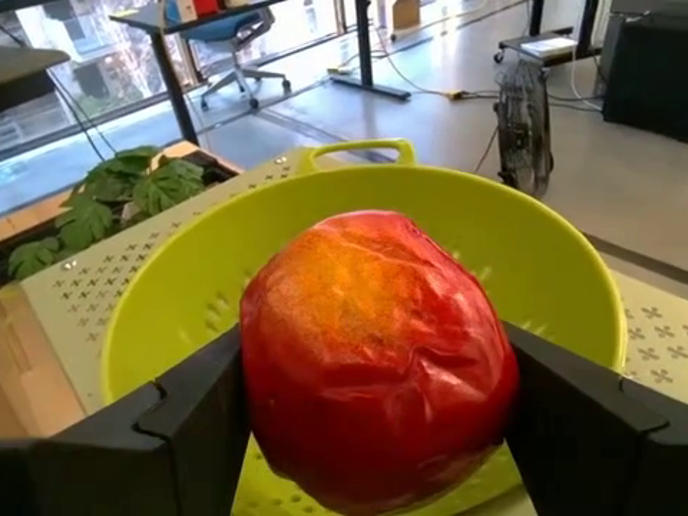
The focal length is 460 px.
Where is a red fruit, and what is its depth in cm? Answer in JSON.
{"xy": [380, 363], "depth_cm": 7.5}
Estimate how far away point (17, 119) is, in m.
3.17
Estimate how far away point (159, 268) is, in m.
0.17
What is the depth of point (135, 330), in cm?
15.0
